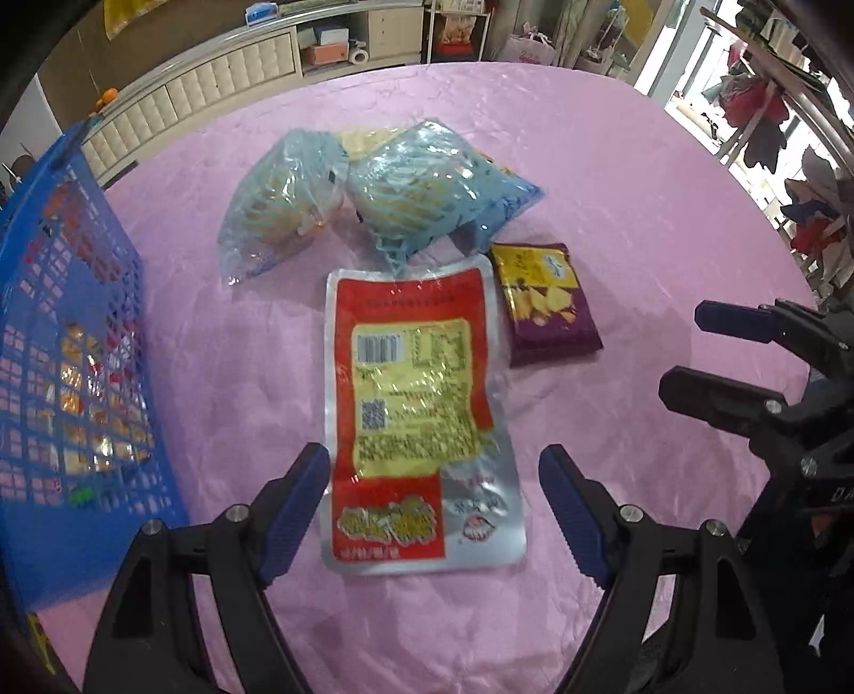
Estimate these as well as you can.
(1) Does the chip bag at pixel (422, 493) measure less than 0.03 m from side to side? Format: JSON
Solution: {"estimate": false}
(2) Next: the chip bag at pixel (422, 493) or the pink cloth, which is closer to the camera? Format: JSON
Solution: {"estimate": "chip bag"}
(3) Estimate the real-world distance between the chip bag at pixel (422, 493) and the pink cloth at pixel (659, 230). Report lengths in metres. Format: JSON
Solution: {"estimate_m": 0.268}
